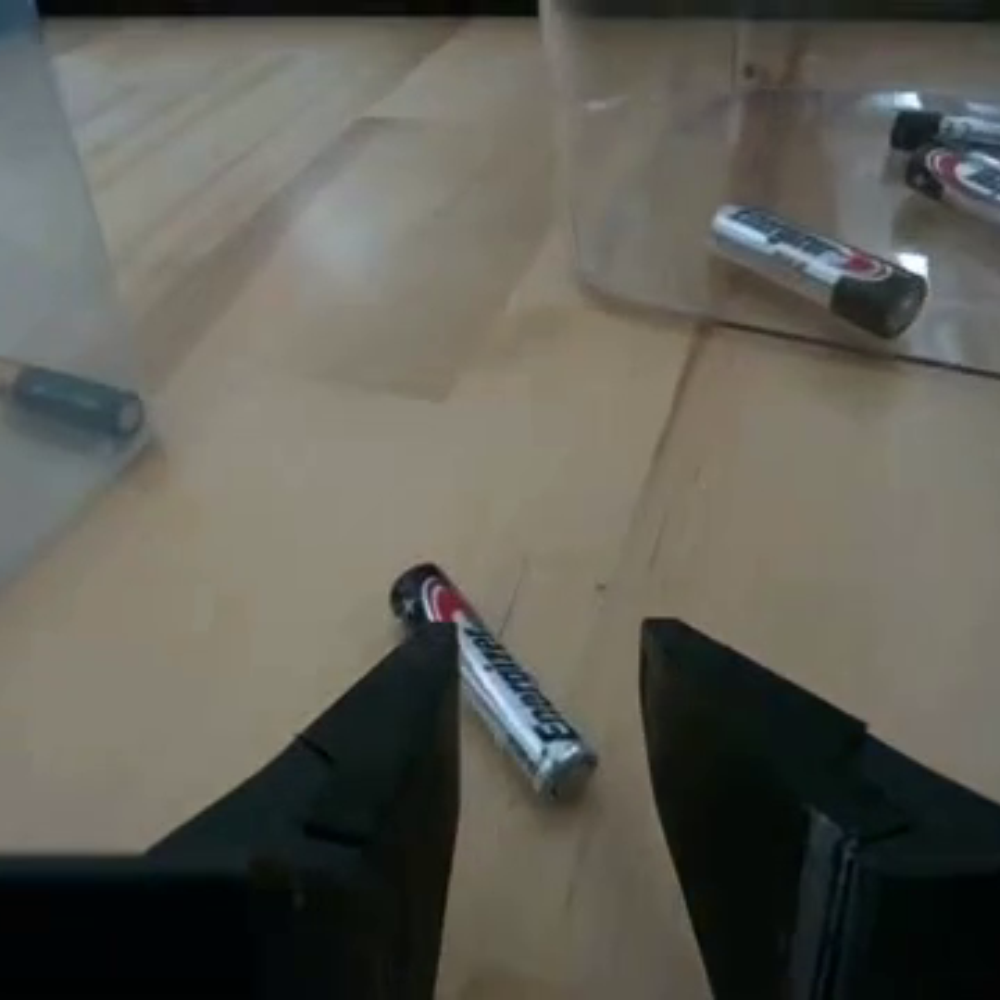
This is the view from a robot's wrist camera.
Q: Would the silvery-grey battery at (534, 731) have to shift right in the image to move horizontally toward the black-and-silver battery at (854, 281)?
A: yes
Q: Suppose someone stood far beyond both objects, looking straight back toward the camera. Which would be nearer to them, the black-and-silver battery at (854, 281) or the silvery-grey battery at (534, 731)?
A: the black-and-silver battery
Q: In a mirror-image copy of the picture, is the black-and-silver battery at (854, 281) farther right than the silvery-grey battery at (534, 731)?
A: no
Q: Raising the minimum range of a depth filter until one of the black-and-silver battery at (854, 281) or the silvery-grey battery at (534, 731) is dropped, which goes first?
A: the silvery-grey battery
